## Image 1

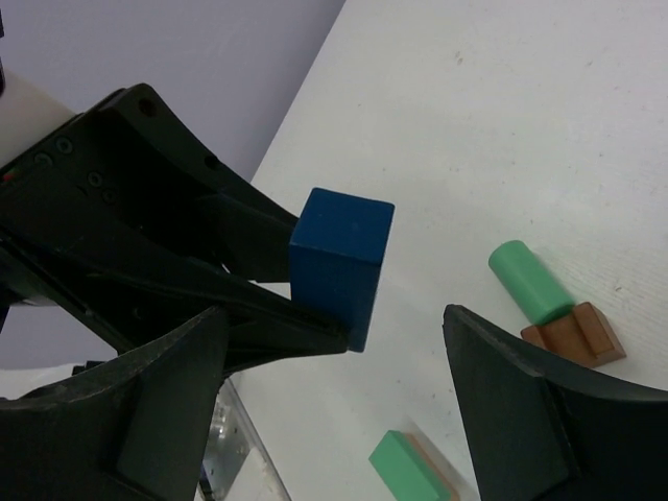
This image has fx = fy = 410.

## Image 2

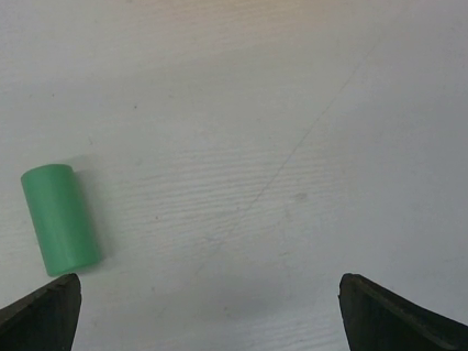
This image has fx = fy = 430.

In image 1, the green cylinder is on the right.
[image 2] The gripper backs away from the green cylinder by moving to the right.
